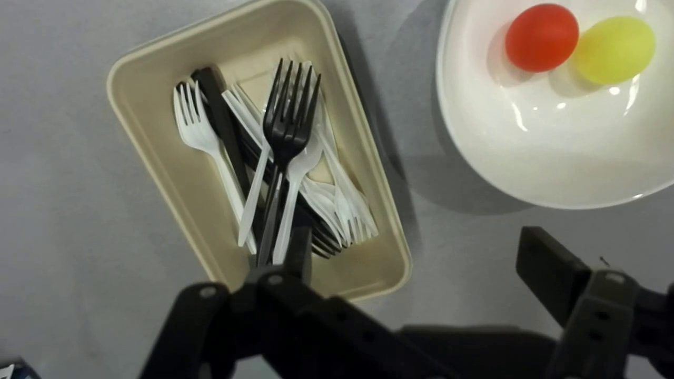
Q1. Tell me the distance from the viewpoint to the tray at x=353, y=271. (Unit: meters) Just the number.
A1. 0.319

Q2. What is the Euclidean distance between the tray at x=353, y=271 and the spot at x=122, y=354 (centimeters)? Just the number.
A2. 26.7

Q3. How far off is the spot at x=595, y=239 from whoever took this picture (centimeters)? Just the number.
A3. 32.1

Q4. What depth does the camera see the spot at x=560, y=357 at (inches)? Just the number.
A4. 3.0

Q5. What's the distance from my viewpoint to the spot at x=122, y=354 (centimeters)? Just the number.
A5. 39.8

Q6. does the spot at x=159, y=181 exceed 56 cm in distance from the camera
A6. No.

